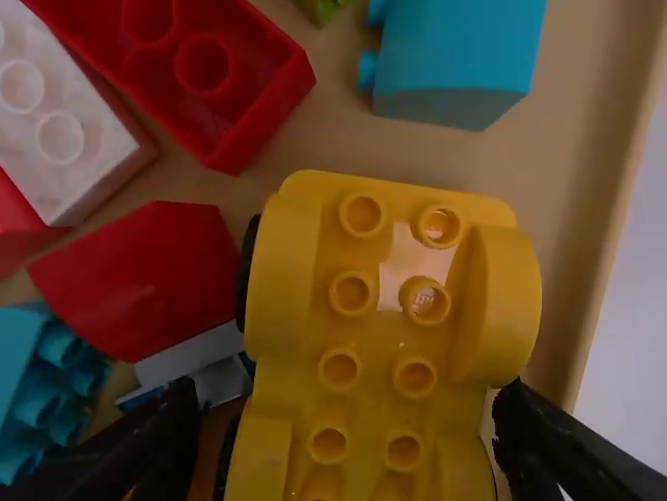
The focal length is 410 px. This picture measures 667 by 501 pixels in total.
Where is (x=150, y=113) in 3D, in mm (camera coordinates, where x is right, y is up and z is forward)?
(-40, 29, 84)

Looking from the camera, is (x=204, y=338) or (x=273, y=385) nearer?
(x=273, y=385)

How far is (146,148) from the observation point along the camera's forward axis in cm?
10.0

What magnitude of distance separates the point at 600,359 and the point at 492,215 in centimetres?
6.1

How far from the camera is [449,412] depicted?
7.7 cm

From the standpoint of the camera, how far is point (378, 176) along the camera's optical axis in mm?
106

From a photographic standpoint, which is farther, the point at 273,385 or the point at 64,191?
the point at 64,191

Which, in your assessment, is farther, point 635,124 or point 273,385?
point 635,124

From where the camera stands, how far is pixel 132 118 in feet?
0.342

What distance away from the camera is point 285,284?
0.068m

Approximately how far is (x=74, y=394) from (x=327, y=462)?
0.227ft

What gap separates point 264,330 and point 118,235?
37mm

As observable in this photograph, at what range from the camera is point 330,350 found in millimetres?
73

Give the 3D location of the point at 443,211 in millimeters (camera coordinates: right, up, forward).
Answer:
(18, 8, 74)

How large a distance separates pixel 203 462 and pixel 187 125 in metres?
0.078

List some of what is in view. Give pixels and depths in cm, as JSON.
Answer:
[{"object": "yellow car-shaped block", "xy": [385, 324], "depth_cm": 7.5}, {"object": "white block", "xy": [77, 135], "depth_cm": 9.6}]

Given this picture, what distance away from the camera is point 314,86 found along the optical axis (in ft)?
0.333

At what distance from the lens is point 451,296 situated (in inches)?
2.94
